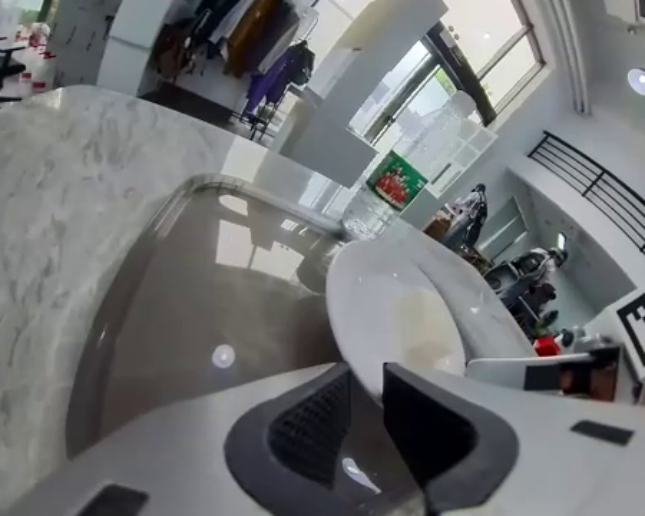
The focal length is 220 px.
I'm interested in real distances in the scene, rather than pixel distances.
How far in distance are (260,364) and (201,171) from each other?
192 mm

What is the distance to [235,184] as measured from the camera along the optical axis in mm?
212

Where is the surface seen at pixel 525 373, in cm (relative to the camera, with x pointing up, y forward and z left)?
(-9.4, 10.9, -15.2)

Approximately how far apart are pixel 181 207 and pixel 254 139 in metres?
2.60

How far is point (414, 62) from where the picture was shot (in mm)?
2246

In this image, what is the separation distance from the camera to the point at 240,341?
0.12 meters

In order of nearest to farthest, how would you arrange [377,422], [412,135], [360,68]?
[377,422] < [412,135] < [360,68]

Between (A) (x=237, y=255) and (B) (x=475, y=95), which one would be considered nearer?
(A) (x=237, y=255)

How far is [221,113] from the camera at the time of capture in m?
2.16

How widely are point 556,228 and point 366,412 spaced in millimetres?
6077

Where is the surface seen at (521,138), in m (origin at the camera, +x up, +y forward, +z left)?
(2.503, 2.856, -3.906)

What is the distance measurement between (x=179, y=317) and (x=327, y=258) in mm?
143

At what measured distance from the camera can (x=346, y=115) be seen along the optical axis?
1.32 meters

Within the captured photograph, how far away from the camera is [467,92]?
2.48m

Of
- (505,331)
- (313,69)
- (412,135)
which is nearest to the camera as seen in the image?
(412,135)

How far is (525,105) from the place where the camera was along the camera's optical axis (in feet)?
7.70

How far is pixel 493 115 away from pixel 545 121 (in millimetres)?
1478

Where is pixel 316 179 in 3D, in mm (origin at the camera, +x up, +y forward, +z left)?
(137, 370, 14)

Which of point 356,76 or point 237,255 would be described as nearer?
point 237,255

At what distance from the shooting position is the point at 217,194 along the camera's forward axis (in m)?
0.19

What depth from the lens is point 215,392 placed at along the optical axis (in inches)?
3.67

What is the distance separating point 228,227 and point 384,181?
17.7 cm

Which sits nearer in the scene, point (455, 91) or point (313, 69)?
point (313, 69)
